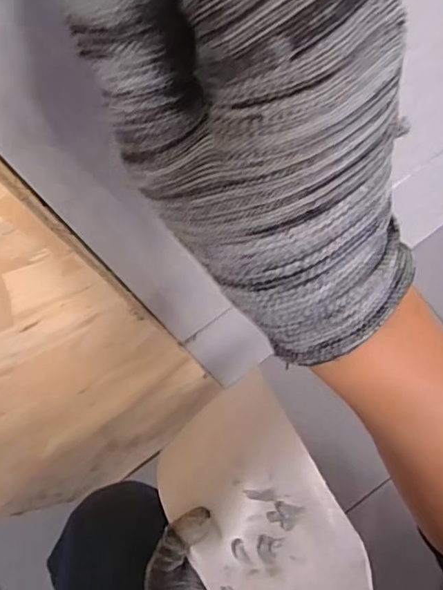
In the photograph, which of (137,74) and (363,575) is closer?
(137,74)

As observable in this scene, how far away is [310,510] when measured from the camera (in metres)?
0.420

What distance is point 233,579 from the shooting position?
41.1 cm

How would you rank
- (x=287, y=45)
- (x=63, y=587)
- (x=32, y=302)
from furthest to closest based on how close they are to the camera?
1. (x=63, y=587)
2. (x=32, y=302)
3. (x=287, y=45)

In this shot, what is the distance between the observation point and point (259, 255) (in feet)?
0.448

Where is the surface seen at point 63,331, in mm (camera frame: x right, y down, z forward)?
(-78, 18, 270)

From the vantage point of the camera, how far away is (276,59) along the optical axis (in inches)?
4.12

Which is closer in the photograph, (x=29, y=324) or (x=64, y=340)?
(x=29, y=324)

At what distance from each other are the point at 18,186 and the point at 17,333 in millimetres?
79

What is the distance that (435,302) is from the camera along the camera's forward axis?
34.16 inches

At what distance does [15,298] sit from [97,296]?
4.9 centimetres

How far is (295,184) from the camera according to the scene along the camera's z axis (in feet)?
0.401

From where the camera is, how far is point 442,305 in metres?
0.865

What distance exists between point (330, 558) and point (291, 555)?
0.032 meters

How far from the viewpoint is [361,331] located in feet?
0.533

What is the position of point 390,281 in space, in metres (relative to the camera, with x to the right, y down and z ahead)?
(0.053, -0.004, 0.167)

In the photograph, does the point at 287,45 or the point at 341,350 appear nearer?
the point at 287,45

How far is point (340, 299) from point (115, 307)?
157 millimetres

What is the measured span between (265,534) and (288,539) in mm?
19

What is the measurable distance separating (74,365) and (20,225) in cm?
15.2

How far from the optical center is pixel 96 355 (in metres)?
0.328

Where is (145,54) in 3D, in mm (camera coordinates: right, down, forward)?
(-16, -51, 120)

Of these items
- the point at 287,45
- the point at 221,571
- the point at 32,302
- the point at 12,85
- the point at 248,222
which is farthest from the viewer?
the point at 221,571
